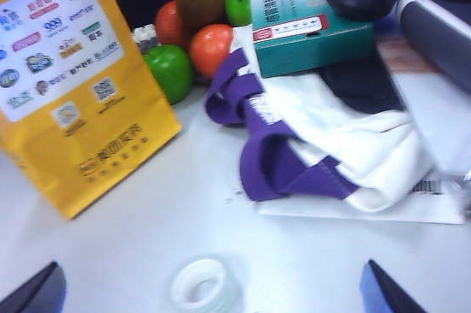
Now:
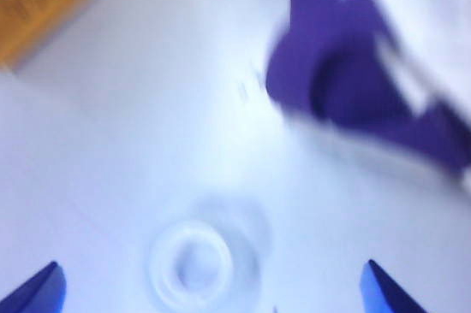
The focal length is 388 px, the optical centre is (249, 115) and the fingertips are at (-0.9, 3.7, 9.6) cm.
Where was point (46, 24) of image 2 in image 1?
[104, 189]
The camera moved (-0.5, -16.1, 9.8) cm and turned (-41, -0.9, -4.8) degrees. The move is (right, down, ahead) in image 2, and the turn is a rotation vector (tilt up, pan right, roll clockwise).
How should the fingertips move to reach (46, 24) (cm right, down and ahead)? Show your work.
Same point in image 1: (104, 189)
Lens distortion: small
With the camera's turn undone = (104, 189) rotated by (41, 0.9, 4.8) degrees = (97, -125)
Shift in y = -125 - 24 = -149 px
Pixels from centre = -125 - 115 = -240 px
Depth = (focal length * move down - pixels from centre * move ahead) / shift = (388 * (-16.1) - (-240) * 9.8) / (-149) = (-6246.8 - (-2352)) / (-149) = -3894.8 / (-149) = 26.1 cm
Right of the camera = (x - centre x) * depth / focal length = (46 - 249) * 26.1 / 388 = -13.7 cm
Down from the camera = (y - centre y) * depth / focal length = (24 - 115) * 26.1 / 388 = -6.1 cm
Offset = (right, down, depth) - fingertips = (-13.7, -6.1, 26.1) - (-0.9, 3.7, 9.6) = (-12.8, -9.8, 16.5) cm
Between the fingers? no
